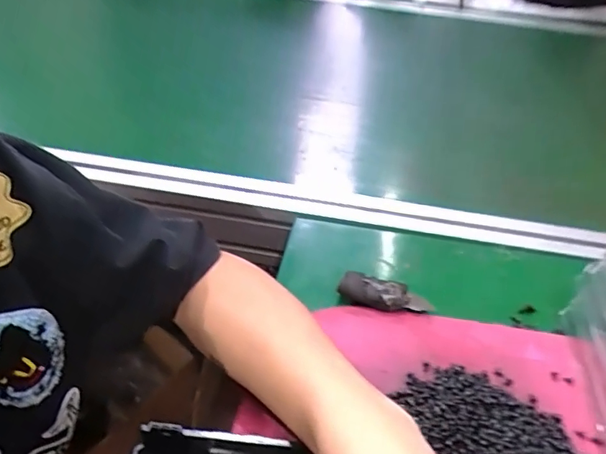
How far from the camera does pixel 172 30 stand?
1210 millimetres

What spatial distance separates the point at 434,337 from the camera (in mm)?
356

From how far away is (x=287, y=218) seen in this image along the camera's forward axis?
46.9 cm

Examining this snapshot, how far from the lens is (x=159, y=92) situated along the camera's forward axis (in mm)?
1313

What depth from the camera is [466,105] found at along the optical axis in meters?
1.120

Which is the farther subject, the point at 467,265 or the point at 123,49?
the point at 123,49

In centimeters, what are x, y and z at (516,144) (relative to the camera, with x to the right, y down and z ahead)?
(52.6, -20.4, 119.3)

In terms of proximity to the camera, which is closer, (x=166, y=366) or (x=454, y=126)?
(x=166, y=366)

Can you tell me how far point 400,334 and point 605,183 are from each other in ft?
3.707

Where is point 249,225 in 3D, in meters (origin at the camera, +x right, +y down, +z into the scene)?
(-0.053, -0.002, 0.488)

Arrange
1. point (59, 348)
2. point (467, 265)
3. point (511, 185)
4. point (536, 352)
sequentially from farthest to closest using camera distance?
1. point (511, 185)
2. point (467, 265)
3. point (536, 352)
4. point (59, 348)

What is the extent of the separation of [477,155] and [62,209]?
122.7cm

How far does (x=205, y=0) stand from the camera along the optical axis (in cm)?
110.0

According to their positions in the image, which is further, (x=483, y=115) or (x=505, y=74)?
(x=483, y=115)

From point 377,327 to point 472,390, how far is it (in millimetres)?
78

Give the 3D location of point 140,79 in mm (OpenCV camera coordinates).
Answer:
(-447, -406, 1336)

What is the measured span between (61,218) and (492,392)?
289 millimetres

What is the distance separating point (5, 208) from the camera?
10.45 inches

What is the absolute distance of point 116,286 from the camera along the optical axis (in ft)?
0.982

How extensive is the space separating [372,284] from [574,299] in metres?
0.156

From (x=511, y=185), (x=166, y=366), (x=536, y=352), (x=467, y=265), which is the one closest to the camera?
(x=536, y=352)

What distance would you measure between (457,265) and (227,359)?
219mm

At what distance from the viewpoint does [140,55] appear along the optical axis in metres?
1.303
